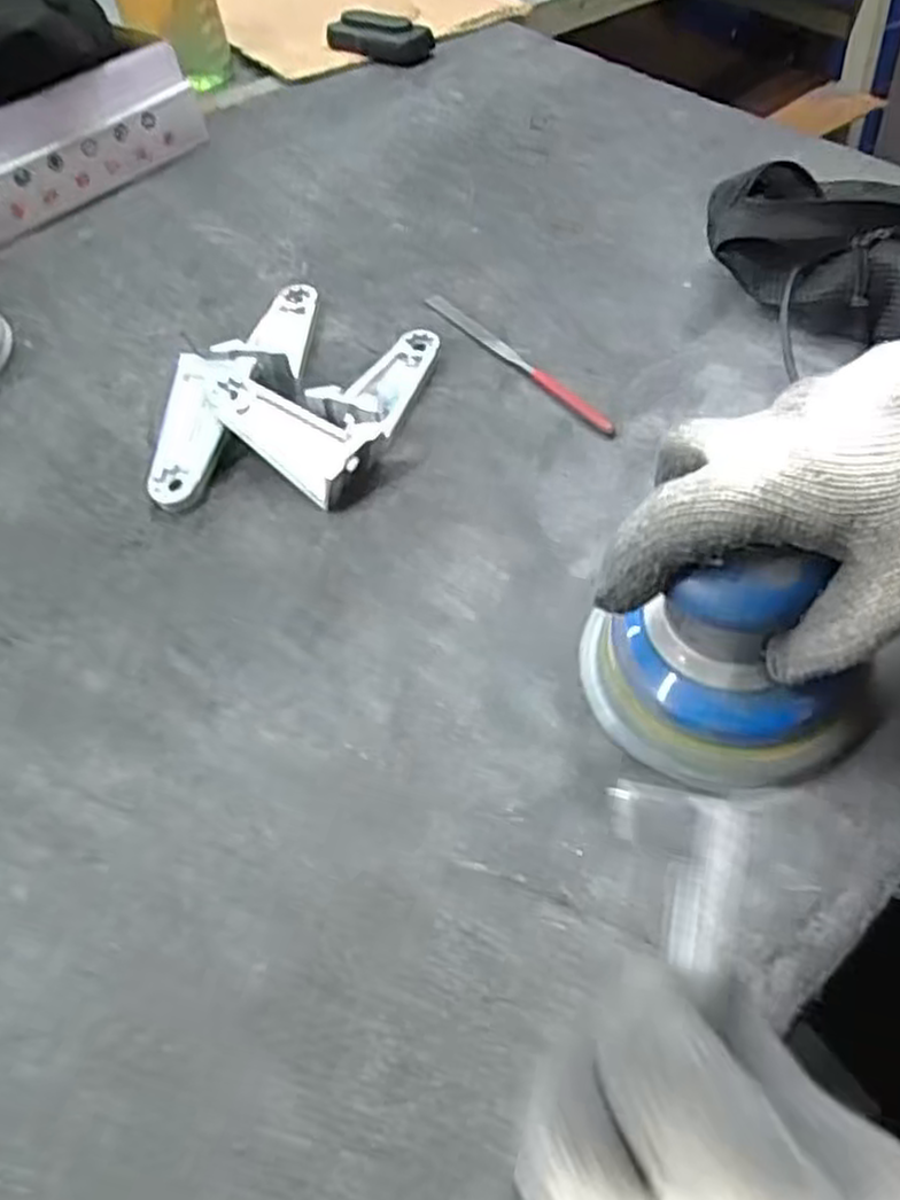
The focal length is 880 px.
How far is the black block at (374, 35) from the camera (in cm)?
85.8
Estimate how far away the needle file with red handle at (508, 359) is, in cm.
53.5
